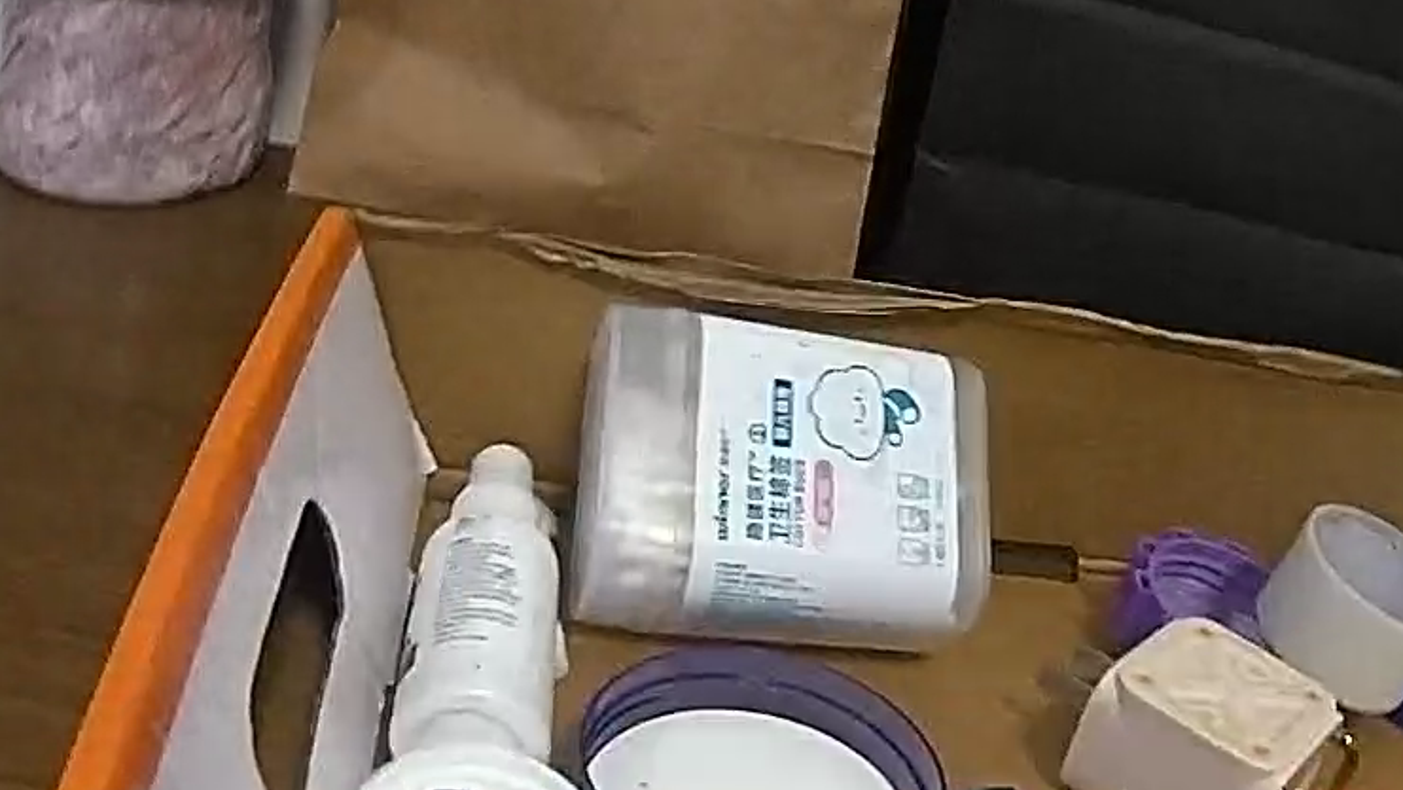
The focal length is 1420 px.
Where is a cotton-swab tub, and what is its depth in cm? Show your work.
Location: (786, 508)
Endpoints: (580, 464), (991, 501)
Span in pixels = √((991 - 580)² + (501 - 464)²) = 413 px
Real span ≈ 8.6 cm
Distance from the camera = focal length × real span / span in pixels = 1420 × 8.6 / 413 = 29.6 cm
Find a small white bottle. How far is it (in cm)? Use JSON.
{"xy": [478, 618], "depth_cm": 25.7}
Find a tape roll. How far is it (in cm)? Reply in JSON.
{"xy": [1358, 603], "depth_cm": 29.1}
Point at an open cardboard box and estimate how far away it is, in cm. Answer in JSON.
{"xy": [207, 590], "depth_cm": 18.7}
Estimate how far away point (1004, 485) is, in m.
0.349
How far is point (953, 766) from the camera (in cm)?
28.5
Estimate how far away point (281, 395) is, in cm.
23.6
